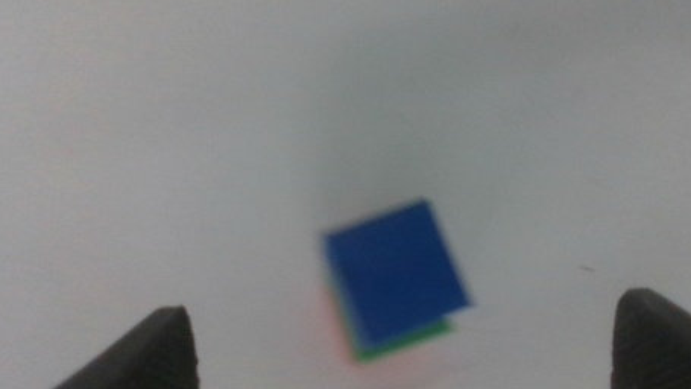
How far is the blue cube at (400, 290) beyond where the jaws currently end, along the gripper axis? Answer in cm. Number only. 13.8
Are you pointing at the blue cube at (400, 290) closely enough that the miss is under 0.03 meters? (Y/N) N.
